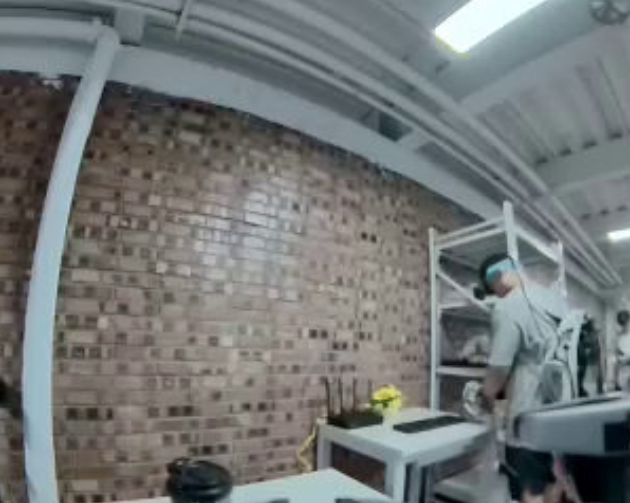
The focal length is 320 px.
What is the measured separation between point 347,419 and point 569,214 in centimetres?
327.6

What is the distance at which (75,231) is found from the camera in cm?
111.0

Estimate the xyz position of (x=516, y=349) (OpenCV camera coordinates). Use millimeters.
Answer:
(865, 371, 1191)

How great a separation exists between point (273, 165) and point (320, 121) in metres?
0.490

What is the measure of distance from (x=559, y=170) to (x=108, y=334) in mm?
3787

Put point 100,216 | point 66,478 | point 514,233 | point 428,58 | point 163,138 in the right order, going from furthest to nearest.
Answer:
point 428,58
point 514,233
point 163,138
point 100,216
point 66,478

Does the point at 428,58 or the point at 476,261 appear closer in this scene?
the point at 428,58

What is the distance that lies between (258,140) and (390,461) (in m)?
1.637

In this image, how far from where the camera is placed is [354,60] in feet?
6.393

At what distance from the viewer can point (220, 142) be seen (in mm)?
1577

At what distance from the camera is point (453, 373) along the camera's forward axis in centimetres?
181.5

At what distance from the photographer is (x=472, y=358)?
1811mm

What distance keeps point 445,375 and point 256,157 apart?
1.792 m

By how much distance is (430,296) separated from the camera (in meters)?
2.146

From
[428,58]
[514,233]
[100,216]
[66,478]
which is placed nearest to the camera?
[66,478]

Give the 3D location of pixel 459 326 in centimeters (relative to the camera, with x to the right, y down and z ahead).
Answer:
(107.9, 51.3, 221.5)

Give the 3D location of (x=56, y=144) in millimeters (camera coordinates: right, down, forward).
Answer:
(-1066, -520, 1146)

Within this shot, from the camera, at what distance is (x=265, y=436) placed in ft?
4.176

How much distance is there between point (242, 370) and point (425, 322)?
1.313 metres

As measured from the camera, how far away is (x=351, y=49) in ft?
6.130

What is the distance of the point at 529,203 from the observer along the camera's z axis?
2.937 m

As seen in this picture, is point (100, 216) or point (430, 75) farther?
point (430, 75)

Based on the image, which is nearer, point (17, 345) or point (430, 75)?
point (17, 345)
